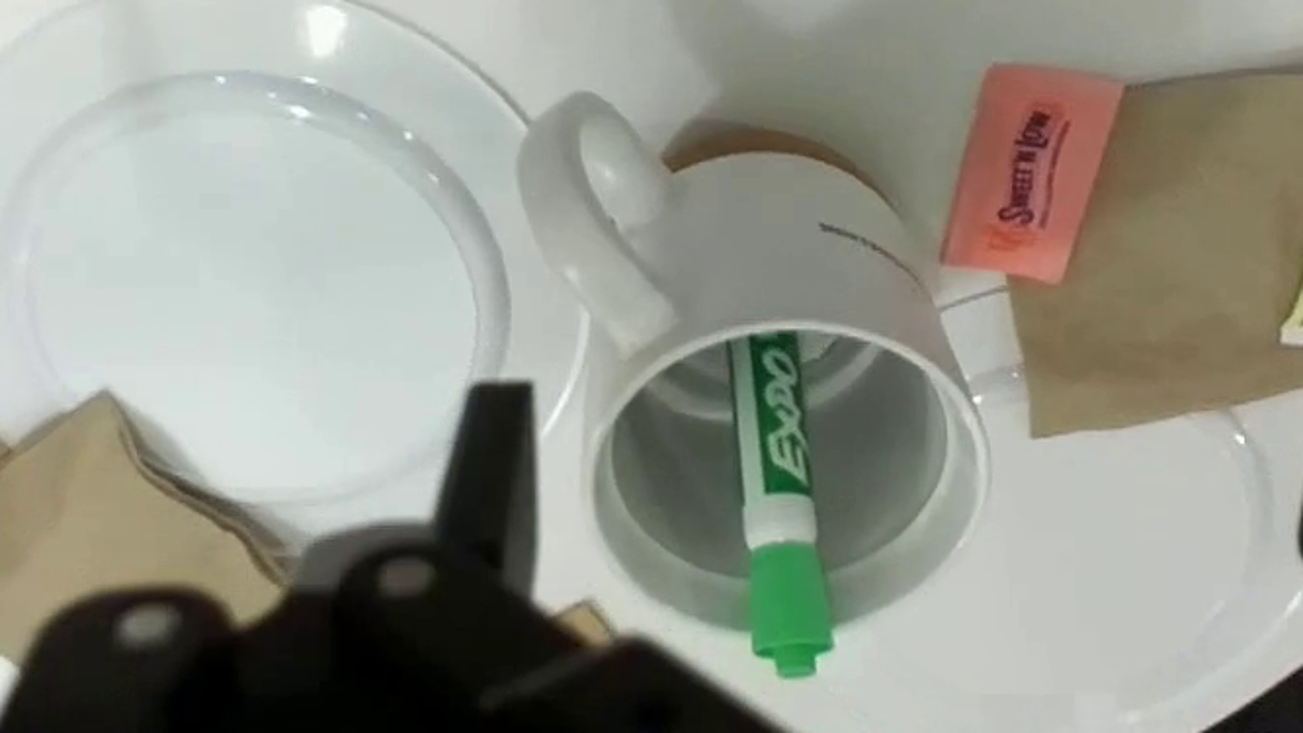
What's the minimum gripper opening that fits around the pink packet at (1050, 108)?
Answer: about 1.4 inches
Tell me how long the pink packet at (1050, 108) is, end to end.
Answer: about 2.3 inches
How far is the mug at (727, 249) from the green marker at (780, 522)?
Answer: about 2.5 inches
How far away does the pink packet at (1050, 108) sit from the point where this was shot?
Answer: about 15.3 inches
